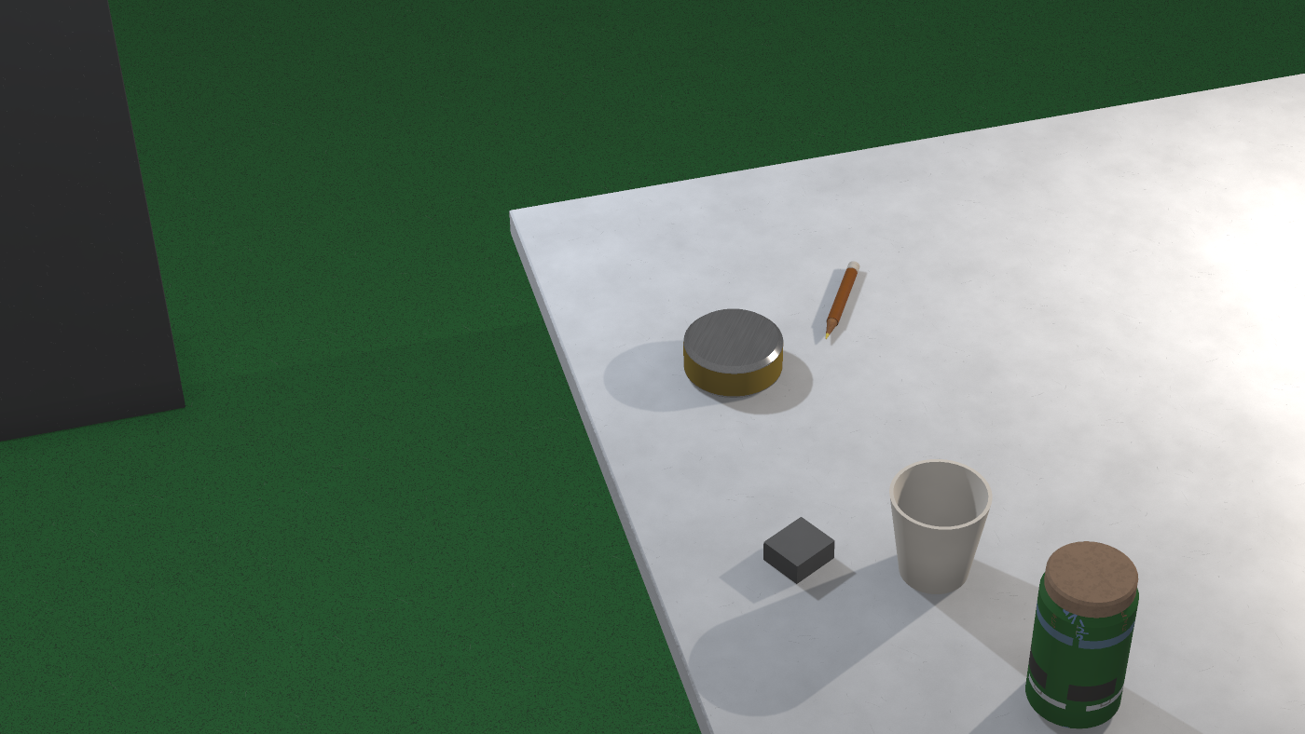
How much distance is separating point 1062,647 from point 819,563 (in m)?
0.24

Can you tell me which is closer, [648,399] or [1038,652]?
[1038,652]

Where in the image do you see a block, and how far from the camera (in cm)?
(799,550), 177.1 cm

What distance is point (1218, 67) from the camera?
361.1 cm

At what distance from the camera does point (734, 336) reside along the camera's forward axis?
1945 mm

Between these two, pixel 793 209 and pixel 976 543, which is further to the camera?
pixel 793 209

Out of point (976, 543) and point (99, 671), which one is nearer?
point (976, 543)

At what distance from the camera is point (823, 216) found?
6.997 feet

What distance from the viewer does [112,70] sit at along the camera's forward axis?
2.67 metres

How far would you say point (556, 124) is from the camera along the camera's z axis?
11.528ft

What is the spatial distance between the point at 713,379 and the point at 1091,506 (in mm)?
330

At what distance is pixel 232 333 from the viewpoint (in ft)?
10.29

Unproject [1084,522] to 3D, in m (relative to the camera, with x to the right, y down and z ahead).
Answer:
(0.344, 0.123, 1.818)

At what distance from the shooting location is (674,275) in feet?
6.78

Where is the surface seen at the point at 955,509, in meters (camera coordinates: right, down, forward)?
(0.235, 0.110, 1.772)

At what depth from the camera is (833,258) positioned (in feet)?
6.84

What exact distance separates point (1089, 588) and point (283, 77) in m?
2.31

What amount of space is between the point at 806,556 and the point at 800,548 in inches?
0.41

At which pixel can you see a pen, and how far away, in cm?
(842, 296), 202.4 cm
